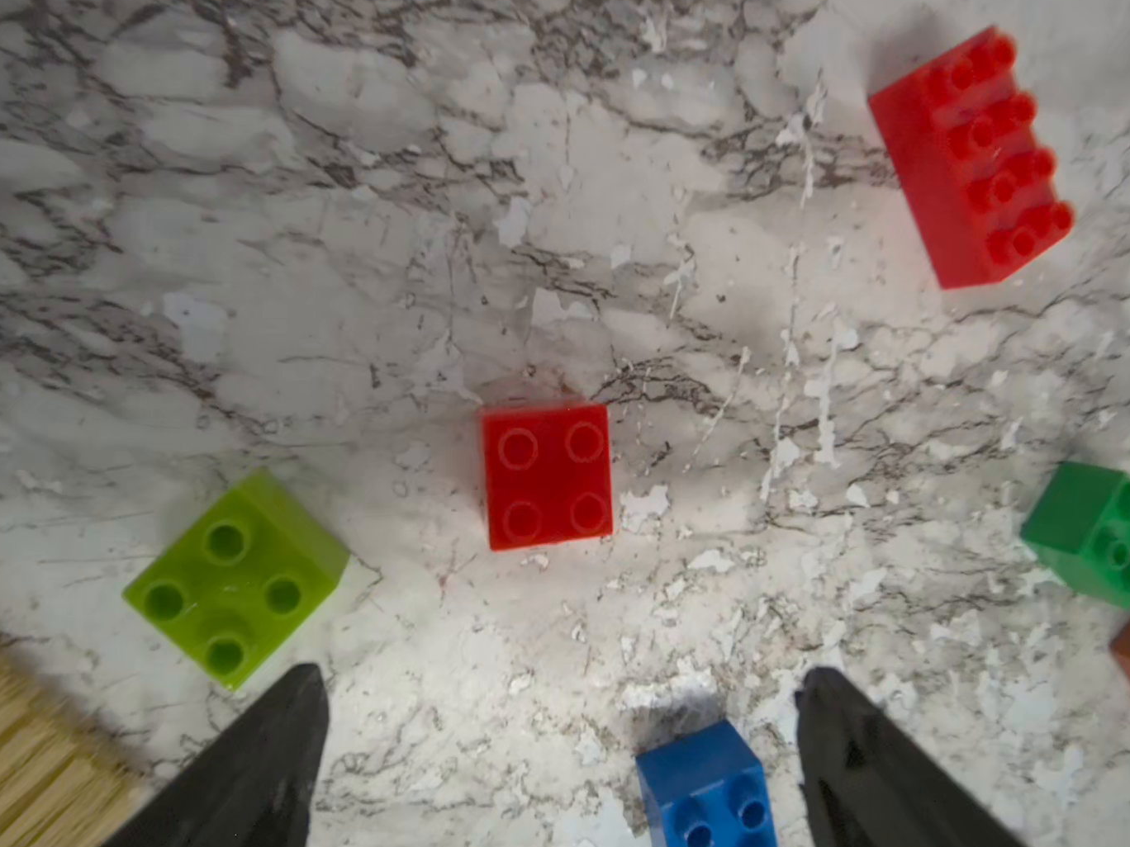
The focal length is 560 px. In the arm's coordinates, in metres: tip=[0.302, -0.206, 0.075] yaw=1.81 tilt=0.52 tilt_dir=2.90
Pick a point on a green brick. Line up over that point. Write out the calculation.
Green brick: pixel (228, 593)
Going straight down, the gripper lands at: (500, 562)
Gap right in the image ~ -0.064 m
Gap up in the image ~ 0.005 m (as if seen from straight overhead; perspective puts the point's pixel below the landing spot)
Image right, in the arm's axes = (cos(yaw), sin(yaw)) = (cos(1.81), sin(1.81)) = (-0.237, 0.972)
Image up, in the arm's axes = (-sin(yaw), cos(yaw)) = (-0.972, -0.237)
Move = gap right * image right + gap up * image up = -0.064 * (-0.237, 0.972) + 0.005 * (-0.972, -0.237) = (0.010, -0.063) m
Goal = tip + move = (0.302, -0.206) + (0.010, -0.063) = (0.312, -0.269) m
Distance to move = sqrt(0.010**2 + (-0.063)**2) = 0.064 m
Already lined up (within 0.02 m)? 0.064 >= 0.02, so no
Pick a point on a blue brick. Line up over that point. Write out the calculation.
Blue brick: pixel (701, 778)
Going straight down, the gripper lands at: (500, 562)
Gap right in the image ~ 0.053 m
Gap up in the image ~ -0.055 m
Image right, in the arm's axes = (cos(yaw), sin(yaw)) = (cos(1.81), sin(1.81)) = (-0.237, 0.972)
Image up, in the arm's axes = (-sin(yaw), cos(yaw)) = (-0.972, -0.237)
Move = gap right * image right + gap up * image up = 0.053 * (-0.237, 0.972) + (-0.055) * (-0.972, -0.237) = (0.041, 0.065) m
Goal = tip + move = (0.302, -0.206) + (0.041, 0.065) = (0.343, -0.141) m
Distance to move = sqrt(0.041**2 + 0.065**2) = 0.077 m
Already lined up (within 0.02 m)? 0.077 >= 0.02, so no
